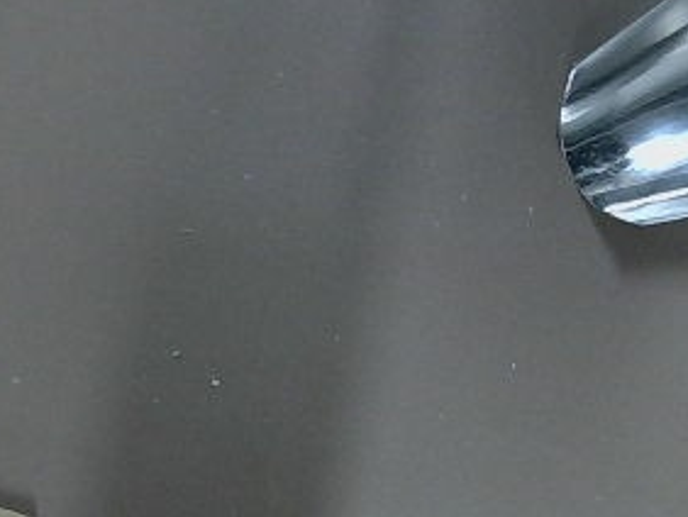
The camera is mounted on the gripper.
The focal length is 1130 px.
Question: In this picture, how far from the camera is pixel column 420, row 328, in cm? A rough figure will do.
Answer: 45 centimeters or so.

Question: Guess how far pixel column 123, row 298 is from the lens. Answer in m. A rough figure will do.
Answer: Maybe 0.46 meters.

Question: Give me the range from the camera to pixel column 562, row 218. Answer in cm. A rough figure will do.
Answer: Depth: 45 centimeters.

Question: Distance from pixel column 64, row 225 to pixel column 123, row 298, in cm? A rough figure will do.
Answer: 4 centimeters or so.

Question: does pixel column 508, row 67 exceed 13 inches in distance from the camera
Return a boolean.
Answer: True

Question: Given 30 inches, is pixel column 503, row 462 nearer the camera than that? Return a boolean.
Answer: True

